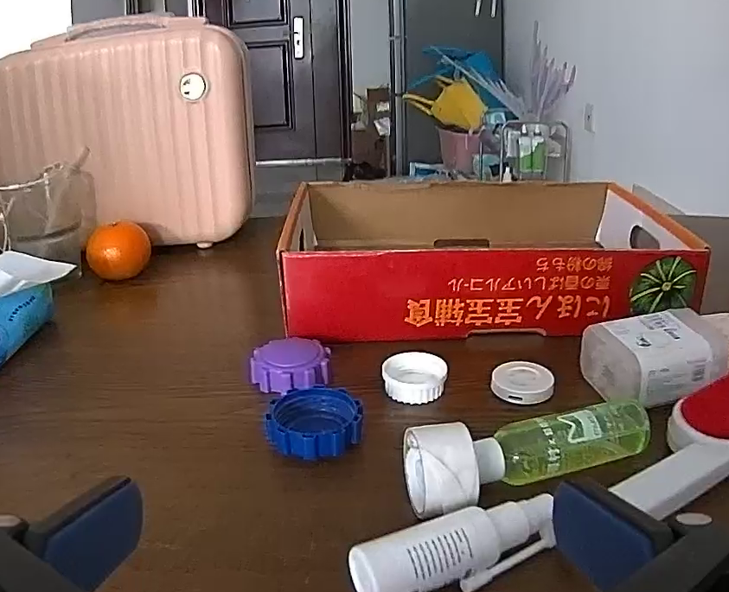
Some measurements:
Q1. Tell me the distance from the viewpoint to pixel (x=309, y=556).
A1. It's roughly 277 millimetres from the lens.

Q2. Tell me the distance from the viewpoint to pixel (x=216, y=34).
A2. It's roughly 597 millimetres from the lens.

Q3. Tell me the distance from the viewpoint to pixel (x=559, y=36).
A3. It's roughly 2217 millimetres from the lens.

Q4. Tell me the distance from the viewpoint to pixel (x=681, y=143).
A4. It's roughly 1413 millimetres from the lens.

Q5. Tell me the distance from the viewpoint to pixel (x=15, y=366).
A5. It's roughly 449 millimetres from the lens.

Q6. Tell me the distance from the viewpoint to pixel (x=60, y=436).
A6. It's roughly 364 millimetres from the lens.

